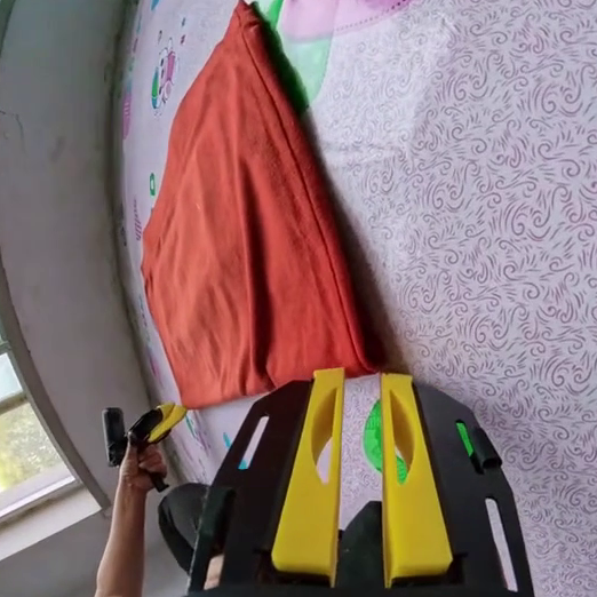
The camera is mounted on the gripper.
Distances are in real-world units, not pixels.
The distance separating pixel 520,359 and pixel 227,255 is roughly 218 millimetres.
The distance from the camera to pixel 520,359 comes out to 102 millimetres.
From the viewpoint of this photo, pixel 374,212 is 152 millimetres away.
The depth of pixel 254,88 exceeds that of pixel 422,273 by 60 millimetres.
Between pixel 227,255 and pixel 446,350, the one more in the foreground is pixel 446,350.
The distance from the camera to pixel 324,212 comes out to 169 millimetres.
